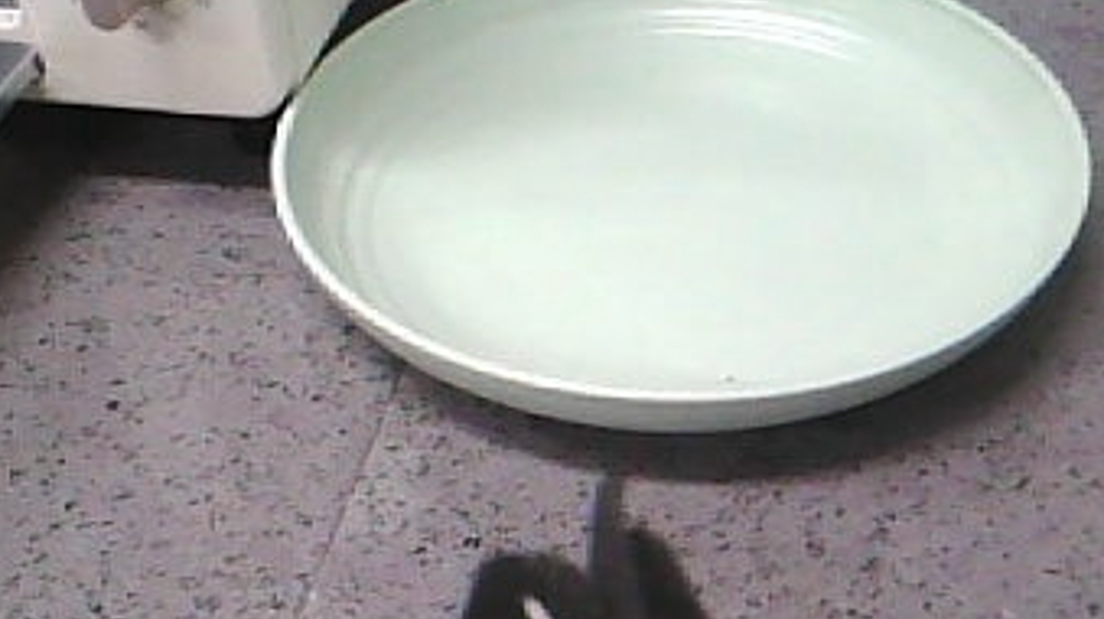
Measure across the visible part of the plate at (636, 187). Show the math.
Actual size ≈ 18.6 cm
Edges: (275, 188), (1086, 188)
Apparent size = 1086 − 275 = 811 px
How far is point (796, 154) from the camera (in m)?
0.42
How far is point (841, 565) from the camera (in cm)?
31.4
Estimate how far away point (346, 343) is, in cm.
37.4
